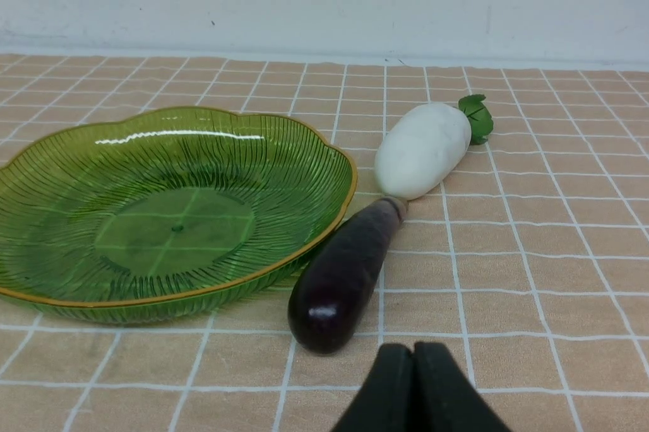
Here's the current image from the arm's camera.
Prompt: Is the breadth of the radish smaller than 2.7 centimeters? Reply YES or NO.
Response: NO

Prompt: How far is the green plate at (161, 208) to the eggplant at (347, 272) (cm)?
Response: About 18.9 centimeters

